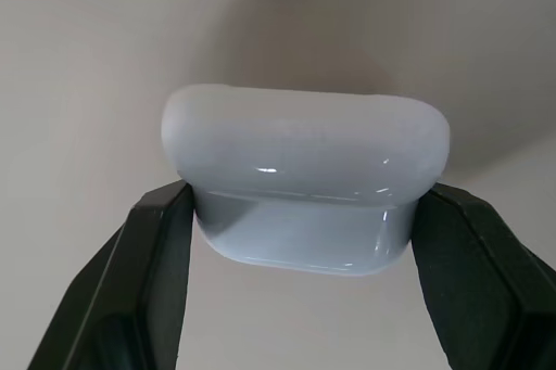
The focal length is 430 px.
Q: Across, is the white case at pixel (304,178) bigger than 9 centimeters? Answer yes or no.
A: No.
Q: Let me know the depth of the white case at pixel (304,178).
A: Looks like 8.0 centimeters.
